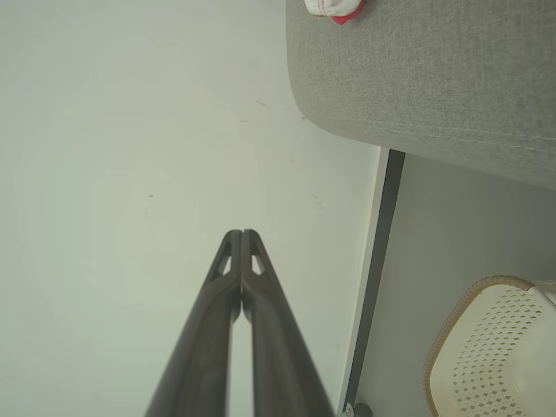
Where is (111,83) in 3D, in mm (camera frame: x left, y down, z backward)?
(319, -240, -523)

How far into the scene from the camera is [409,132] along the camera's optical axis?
0.767 ft

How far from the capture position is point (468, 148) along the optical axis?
191 millimetres

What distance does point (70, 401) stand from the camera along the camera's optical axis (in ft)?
2.497

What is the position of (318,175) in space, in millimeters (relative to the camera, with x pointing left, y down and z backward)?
(-93, -79, -681)

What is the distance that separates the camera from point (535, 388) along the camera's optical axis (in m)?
0.438

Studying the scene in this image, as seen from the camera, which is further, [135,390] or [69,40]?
[135,390]

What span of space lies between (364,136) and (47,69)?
572 millimetres

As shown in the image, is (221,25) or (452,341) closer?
(452,341)

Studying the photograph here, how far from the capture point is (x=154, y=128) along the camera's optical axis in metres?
0.568

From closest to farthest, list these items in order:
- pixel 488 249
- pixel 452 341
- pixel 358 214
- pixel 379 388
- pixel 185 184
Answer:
pixel 452 341 → pixel 488 249 → pixel 185 184 → pixel 358 214 → pixel 379 388

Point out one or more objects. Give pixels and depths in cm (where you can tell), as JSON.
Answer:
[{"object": "clothing", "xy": [335, 7]}, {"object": "seat", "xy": [461, 76], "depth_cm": 16.0}]

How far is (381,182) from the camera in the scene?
27.84 inches

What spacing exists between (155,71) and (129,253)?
1.334 feet

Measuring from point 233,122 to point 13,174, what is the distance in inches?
18.50

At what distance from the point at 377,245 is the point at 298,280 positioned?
0.763 ft

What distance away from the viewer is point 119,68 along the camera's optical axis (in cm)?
51.9

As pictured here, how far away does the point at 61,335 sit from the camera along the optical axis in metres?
0.675
